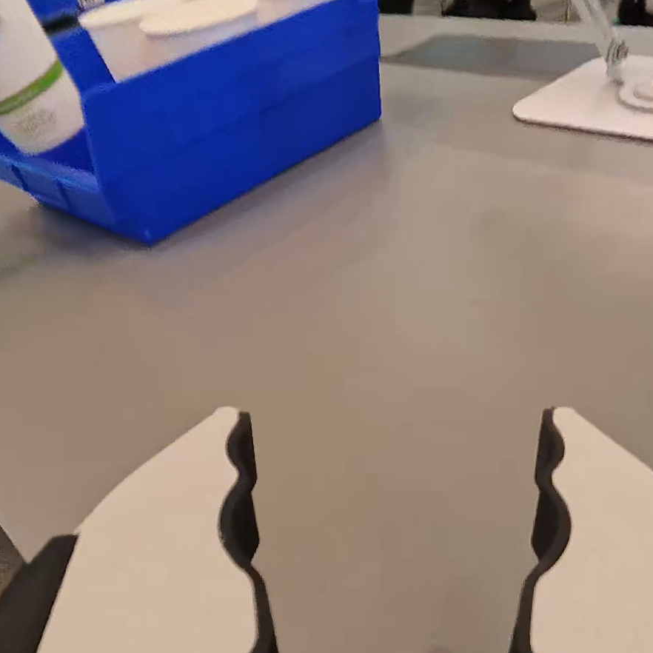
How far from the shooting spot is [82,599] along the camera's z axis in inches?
3.03

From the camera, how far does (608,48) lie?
1.815ft

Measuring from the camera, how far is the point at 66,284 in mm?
459

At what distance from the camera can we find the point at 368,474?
0.810 ft

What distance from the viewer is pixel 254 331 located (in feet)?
1.176

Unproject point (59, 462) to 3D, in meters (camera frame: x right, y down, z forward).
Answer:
(-0.126, 0.070, 0.300)

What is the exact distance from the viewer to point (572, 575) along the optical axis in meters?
0.073

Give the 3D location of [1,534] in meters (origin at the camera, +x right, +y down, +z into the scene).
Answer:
(-0.425, 0.287, 0.814)

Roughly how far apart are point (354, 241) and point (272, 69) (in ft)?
0.541

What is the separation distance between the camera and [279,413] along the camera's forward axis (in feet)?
0.963

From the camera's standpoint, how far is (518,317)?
1.036 feet

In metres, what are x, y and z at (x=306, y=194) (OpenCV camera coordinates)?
(-0.009, -0.094, 0.505)

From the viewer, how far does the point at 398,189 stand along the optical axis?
47.9cm

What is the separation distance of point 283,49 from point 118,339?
0.864 feet
